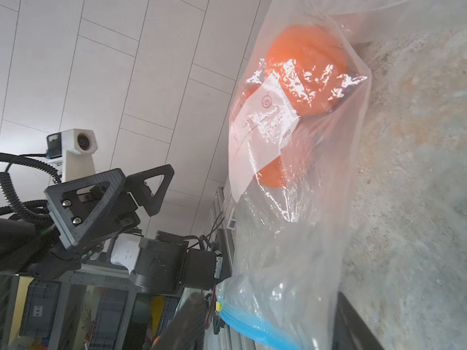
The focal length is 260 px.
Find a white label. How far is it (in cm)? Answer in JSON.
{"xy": [262, 128], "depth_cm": 24.7}
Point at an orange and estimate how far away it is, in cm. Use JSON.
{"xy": [307, 58], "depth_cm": 21.9}
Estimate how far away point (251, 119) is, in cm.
25.0
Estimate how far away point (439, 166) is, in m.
0.14
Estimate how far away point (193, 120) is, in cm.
70.7
